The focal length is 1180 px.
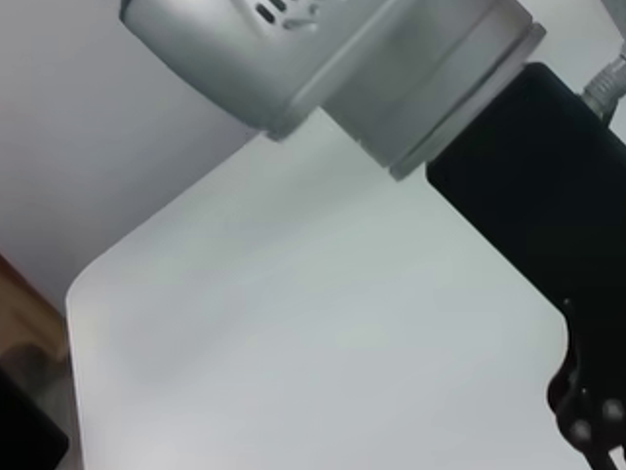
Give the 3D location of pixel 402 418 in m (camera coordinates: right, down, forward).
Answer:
(0.037, 0.076, 0.493)

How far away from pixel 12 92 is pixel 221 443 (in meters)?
0.364

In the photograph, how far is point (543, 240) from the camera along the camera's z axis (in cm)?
29.5

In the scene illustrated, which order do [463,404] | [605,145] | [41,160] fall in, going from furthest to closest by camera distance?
[41,160], [463,404], [605,145]

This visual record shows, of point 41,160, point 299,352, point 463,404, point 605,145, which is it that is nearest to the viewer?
point 605,145

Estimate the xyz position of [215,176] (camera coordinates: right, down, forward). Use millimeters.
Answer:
(-65, -39, 794)

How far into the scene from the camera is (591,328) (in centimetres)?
29.6

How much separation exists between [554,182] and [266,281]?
0.369 m

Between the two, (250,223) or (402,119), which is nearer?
(402,119)

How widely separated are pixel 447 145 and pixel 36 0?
1.861ft

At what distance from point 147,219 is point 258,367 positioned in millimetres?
321

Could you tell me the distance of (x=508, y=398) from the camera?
1.517ft

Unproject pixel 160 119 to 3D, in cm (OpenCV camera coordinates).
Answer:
(-10.9, -8.3, 85.4)

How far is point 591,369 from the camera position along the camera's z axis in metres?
0.298

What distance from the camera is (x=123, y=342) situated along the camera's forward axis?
27.45 inches

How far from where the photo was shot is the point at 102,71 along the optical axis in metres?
0.830

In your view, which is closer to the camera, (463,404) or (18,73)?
(463,404)

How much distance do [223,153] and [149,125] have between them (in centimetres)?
5.8

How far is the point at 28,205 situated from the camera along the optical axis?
2.829 ft

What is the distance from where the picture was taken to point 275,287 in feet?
2.092

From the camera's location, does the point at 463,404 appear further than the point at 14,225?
No

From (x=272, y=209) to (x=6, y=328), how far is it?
6.218 feet

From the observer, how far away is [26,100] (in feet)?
2.711
